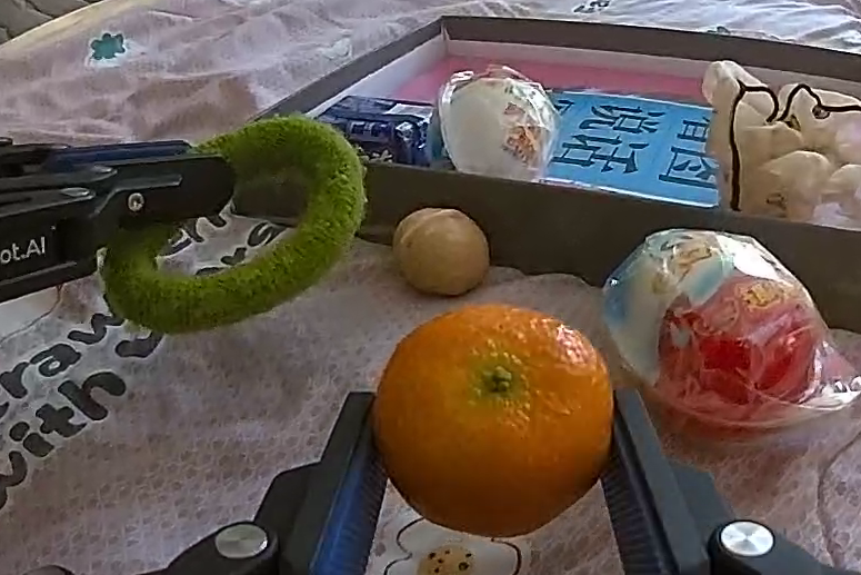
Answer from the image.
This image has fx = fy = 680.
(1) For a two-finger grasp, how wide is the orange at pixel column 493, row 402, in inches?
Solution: Somewhere near 1.4 inches.
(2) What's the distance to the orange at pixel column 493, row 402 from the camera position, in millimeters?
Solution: The orange at pixel column 493, row 402 sits about 98 millimeters away.
